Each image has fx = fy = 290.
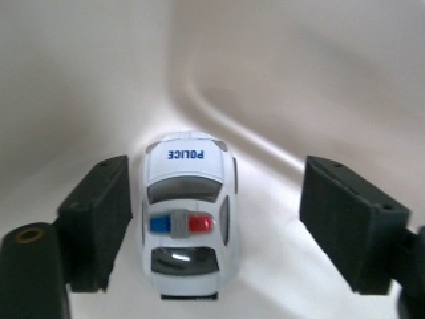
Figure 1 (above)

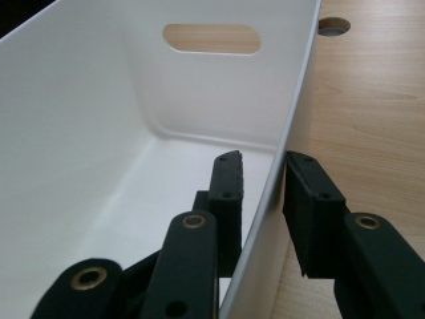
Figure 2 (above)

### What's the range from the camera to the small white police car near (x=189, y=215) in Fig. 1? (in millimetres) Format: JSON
{"answer_mm": 101}

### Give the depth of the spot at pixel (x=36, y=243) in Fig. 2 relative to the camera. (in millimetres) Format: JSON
{"answer_mm": 217}

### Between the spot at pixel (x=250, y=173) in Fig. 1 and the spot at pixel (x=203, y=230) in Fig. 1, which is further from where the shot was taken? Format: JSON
{"answer": "spot at pixel (x=250, y=173) in Fig. 1"}

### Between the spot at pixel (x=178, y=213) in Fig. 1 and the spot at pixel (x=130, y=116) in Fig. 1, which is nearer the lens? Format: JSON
{"answer": "spot at pixel (x=178, y=213) in Fig. 1"}

